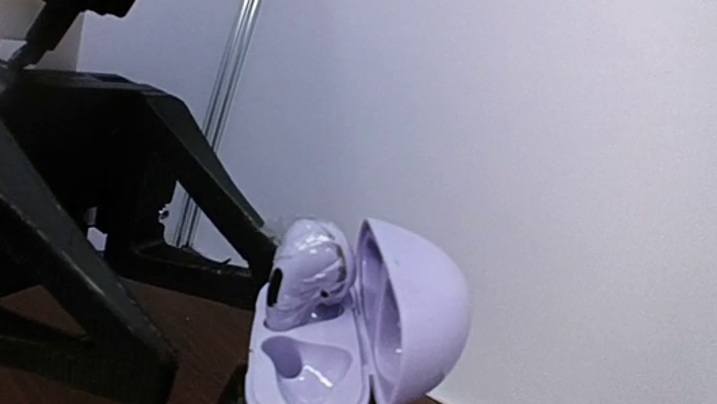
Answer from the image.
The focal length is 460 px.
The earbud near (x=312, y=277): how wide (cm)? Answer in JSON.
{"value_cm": 1.5}
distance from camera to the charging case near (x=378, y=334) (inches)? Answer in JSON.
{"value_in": 2.8}
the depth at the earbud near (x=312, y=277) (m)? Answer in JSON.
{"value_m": 0.081}
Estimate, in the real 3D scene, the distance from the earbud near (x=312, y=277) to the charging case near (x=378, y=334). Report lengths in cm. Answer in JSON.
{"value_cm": 1.6}
